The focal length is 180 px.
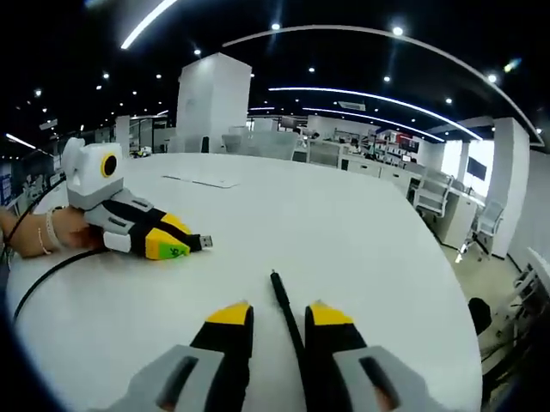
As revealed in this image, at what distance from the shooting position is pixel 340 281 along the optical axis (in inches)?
6.11

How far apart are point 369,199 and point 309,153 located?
179.6cm

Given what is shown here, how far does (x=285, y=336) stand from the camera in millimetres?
102

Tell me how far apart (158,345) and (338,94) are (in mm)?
5695

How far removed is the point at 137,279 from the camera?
124 millimetres

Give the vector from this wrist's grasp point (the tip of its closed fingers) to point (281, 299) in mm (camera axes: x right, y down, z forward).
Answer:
(-8, 4, -2)

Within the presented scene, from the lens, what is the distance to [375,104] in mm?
4009

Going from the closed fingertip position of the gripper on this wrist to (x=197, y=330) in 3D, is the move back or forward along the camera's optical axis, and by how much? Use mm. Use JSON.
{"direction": "back", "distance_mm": 30}

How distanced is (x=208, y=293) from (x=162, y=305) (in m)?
0.04

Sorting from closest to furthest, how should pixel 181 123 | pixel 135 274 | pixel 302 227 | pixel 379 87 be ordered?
pixel 135 274
pixel 302 227
pixel 181 123
pixel 379 87

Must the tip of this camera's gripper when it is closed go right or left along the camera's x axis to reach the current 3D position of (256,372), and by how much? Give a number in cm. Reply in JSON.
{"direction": "left", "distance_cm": 2.3}

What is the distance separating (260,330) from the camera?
0.10 metres

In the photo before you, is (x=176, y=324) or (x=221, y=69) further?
(x=221, y=69)

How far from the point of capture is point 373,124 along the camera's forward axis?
4701mm

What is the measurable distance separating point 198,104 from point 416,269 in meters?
3.40

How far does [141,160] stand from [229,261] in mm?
1390

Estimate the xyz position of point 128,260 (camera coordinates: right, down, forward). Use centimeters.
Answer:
(-16.2, 4.5, 14.3)

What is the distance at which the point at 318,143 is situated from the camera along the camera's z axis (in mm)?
1948

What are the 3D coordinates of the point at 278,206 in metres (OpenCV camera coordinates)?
(0.001, -0.022, 0.313)

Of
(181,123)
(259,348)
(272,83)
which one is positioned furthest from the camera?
(272,83)

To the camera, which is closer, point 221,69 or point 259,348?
point 259,348

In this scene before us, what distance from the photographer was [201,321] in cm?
10.5

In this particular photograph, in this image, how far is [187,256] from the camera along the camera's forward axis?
0.554 ft

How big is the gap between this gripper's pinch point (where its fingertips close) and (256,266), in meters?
0.05

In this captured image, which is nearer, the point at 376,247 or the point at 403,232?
the point at 376,247

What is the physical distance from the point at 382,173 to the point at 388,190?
1545 millimetres

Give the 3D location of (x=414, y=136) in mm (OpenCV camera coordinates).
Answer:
(4683, -2847, 4352)
